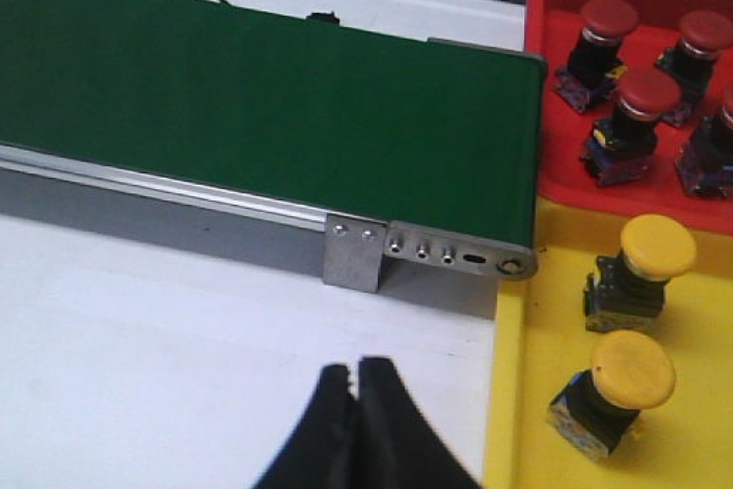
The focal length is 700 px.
Left or right: which way must the jaws travel to line up with the yellow button @ 634,377? Right.
How big is the sideways gap from the hand to the small metal bracket @ 353,240, and which way? 0.4cm to the left.
What lateral correction lines the TCP up with the red button @ 608,17? 16.6cm to the right.
How far ahead, along the approach direction, is the red button @ 608,17 from the gripper fingers? About 39.1cm.
Along the approach axis only, how far from the fingertips to the yellow button @ 634,377? About 17.7cm.
